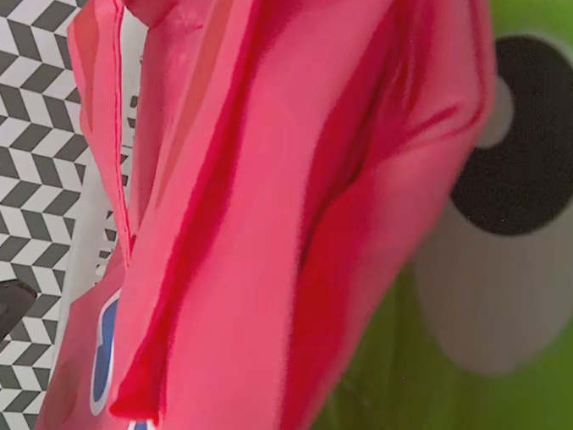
- Given 1000 millimetres, is point (x=33, y=392) nearer the camera than that?
= Yes
- For this image, determine the depth of point (x=0, y=140). Measure in mm. Leave out the unit.
= 515
- Quick one: depth of point (x=27, y=206) (mm)? Leave out the unit.
= 552
- Between point (x=219, y=145) and point (x=549, y=98), which is further from where the shot was taken?
= point (x=549, y=98)
- If I drew a straight line from point (x=27, y=206) to point (x=219, y=145), how long would it be (mm)? Leave out the unit.
= 537
